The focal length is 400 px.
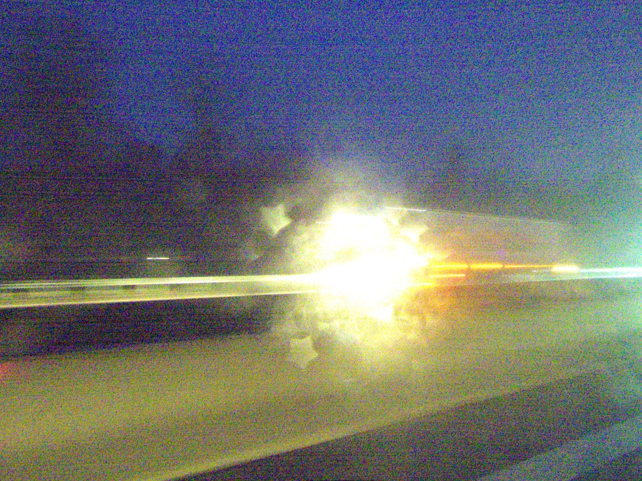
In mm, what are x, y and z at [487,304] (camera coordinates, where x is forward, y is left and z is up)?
(4691, -2032, -753)

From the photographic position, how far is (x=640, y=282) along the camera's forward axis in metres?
7.13

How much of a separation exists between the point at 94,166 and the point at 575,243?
3039 centimetres

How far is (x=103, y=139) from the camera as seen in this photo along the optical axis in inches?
909

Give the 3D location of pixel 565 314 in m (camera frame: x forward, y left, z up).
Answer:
(4.85, -3.13, -0.91)

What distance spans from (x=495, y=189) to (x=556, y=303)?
5481 cm

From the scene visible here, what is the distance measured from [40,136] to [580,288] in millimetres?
27765

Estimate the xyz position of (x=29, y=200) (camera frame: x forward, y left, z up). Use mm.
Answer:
(24729, 17266, 2265)

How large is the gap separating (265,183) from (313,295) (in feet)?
79.4

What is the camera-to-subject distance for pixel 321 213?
29.3 m

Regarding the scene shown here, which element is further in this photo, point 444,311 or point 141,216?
point 141,216

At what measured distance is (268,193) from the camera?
1130 inches

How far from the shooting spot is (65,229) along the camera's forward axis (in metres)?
24.8

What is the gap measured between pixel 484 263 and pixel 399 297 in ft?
62.2

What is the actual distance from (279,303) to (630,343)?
194 inches

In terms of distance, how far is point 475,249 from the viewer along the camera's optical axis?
71.7 ft

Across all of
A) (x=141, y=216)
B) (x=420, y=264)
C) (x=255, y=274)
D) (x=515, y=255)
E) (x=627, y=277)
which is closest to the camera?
(x=627, y=277)

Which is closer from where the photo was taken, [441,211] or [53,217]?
[441,211]

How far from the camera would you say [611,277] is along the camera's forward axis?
7899mm

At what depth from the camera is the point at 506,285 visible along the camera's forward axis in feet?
20.6

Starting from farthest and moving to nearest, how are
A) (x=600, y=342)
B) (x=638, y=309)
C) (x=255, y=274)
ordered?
(x=255, y=274)
(x=638, y=309)
(x=600, y=342)

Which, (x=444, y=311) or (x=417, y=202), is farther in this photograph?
(x=417, y=202)

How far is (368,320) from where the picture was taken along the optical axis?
11.4ft
